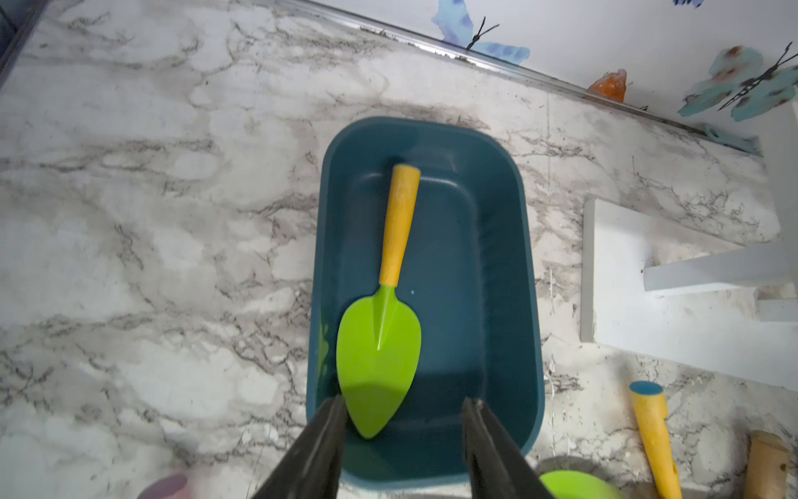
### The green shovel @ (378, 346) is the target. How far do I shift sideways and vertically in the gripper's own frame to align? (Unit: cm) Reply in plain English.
The in-plane displacement from the gripper axis to the green shovel @ (378, 346) amounts to 2.0cm left and 8.5cm down.

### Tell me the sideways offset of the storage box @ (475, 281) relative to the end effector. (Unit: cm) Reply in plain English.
The TCP must translate sideways to align with the storage box @ (475, 281), by 7.2cm right.

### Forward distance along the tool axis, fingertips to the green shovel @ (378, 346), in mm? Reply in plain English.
Counting only the direction the gripper points, the green shovel @ (378, 346) is ahead of the jaw tips by 118mm.

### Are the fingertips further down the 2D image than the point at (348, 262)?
Yes.

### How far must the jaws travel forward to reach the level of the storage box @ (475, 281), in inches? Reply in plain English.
Looking down the gripper's axis, the fingertips are behind the storage box @ (475, 281) by 6.8in.

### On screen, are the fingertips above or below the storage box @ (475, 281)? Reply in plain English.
In the photo, the fingertips are below the storage box @ (475, 281).

